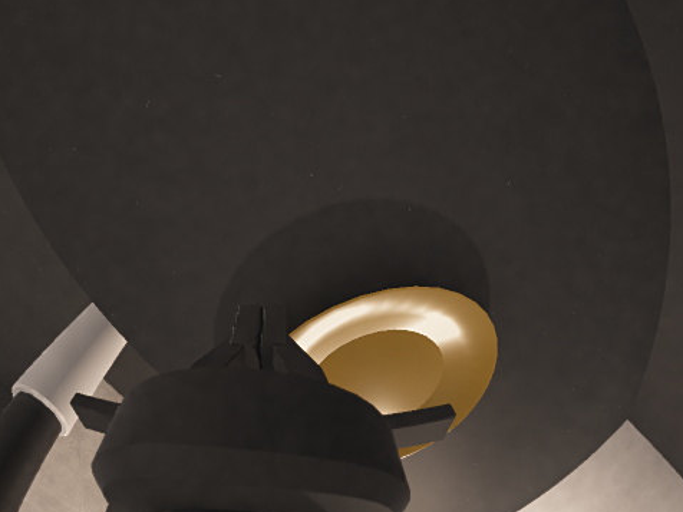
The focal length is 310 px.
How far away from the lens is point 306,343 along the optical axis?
22.5cm

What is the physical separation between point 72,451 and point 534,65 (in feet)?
5.653

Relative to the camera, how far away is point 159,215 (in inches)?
7.35

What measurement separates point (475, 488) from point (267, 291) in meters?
0.584

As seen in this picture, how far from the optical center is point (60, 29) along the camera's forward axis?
0.379 feet

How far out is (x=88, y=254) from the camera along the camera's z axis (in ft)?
0.603

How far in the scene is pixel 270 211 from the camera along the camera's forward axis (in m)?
0.201

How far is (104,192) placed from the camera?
0.171 meters

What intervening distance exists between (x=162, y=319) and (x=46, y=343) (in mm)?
1679

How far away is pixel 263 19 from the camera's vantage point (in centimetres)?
15.4

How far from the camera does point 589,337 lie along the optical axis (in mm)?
346

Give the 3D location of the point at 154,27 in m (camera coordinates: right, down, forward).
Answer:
(-0.121, -0.151, 0.139)

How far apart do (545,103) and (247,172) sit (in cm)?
25.9

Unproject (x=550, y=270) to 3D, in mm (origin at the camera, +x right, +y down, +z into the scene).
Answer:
(217, 20, 275)
